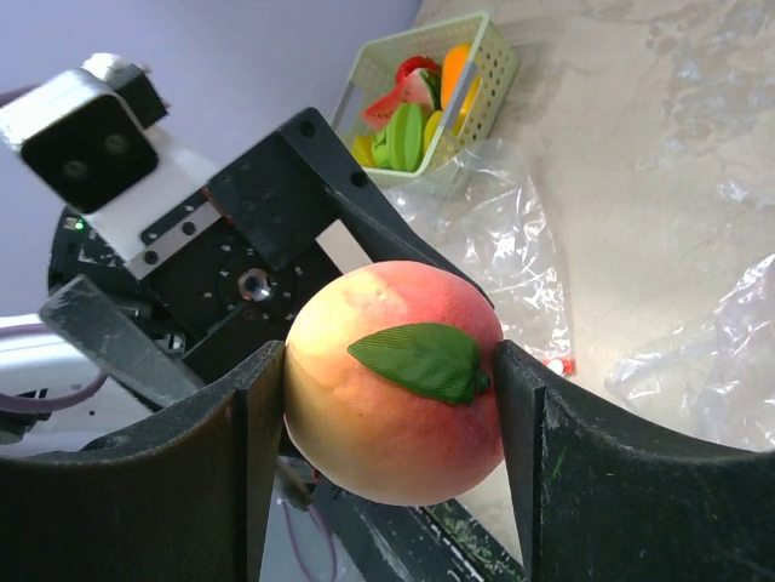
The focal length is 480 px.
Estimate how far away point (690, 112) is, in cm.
41.3
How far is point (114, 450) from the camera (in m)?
0.064
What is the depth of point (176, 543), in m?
0.072
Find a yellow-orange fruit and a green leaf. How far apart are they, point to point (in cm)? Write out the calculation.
Yellow-orange fruit: pixel (396, 448), depth ≈ 12.4 cm
Green leaf: pixel (429, 358), depth ≈ 12.5 cm
Gap in the image plane ≈ 2.5 cm
Depth gap = 12.5 - 12.4 = 0.1 cm
Straight-line distance = √(gap in the image plane² + depth gap²) = √(2.5² + 0.1²) = 2.5 cm
